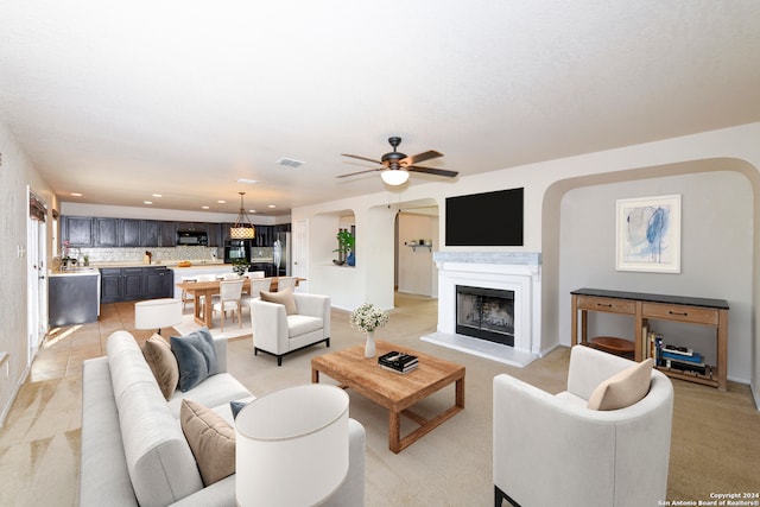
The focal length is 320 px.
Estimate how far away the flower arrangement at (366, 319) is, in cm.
301.0
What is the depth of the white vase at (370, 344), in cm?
300.4
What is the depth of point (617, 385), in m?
1.568
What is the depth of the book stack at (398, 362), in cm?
276.2
